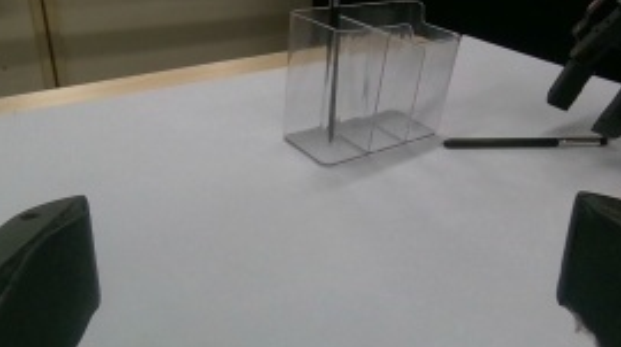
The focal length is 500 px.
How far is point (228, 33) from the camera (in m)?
1.720
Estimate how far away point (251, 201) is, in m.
0.326
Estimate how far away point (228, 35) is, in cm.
172.3
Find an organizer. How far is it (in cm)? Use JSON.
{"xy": [371, 67], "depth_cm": 34.3}
